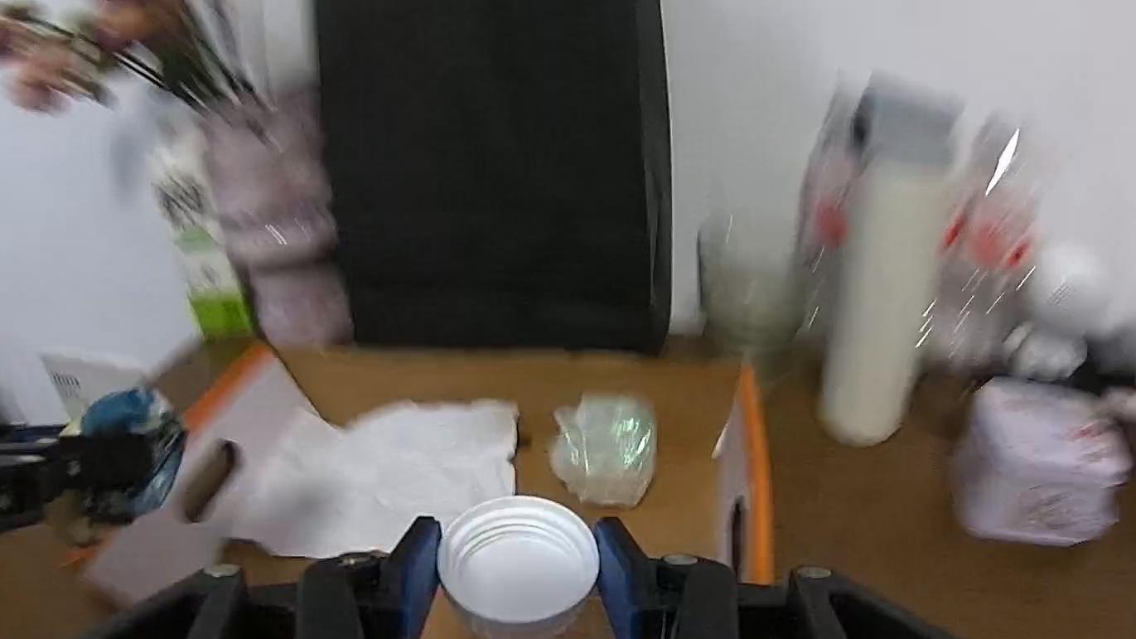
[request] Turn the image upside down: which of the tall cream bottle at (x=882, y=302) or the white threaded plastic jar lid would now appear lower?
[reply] The tall cream bottle
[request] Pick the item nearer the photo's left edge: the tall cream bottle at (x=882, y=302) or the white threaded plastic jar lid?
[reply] The white threaded plastic jar lid
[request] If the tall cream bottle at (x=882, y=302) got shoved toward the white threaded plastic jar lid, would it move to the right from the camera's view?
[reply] No
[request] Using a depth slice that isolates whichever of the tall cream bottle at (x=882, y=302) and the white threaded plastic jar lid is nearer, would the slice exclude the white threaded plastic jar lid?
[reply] No
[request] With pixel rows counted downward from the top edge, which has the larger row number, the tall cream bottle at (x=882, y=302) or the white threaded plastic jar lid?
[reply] The white threaded plastic jar lid
